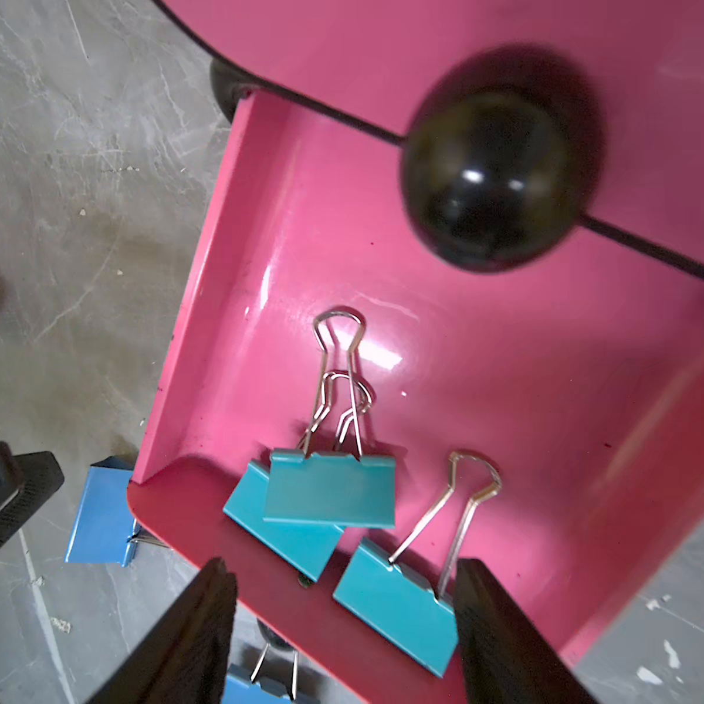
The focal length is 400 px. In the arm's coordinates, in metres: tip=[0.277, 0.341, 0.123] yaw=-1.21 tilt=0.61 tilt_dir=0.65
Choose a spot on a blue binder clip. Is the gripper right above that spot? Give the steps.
Blue binder clip: pixel (386, 592)
Spot straight below the gripper: (369, 510)
Gap right in the picture: about 0.005 m
Gap up in the picture: about -0.034 m
Picture right, in the arm's axes = (cos(yaw), sin(yaw)) = (cos(-1.21), sin(-1.21)) = (0.353, -0.936)
Picture up, in the arm's axes = (-sin(yaw), cos(yaw)) = (0.936, 0.353)
Move = gap right * picture right + gap up * picture up = 0.005 * (0.353, -0.936) + (-0.034) * (0.936, 0.353) = (-0.030, -0.017) m
Goal = tip + move = (0.277, 0.341) + (-0.030, -0.017) = (0.247, 0.324) m
Length of the move = sqrt((-0.030)^2 + (-0.017)^2) = 0.034 m
Lined up (within 0.02 m)? 0.034 >= 0.02, so no
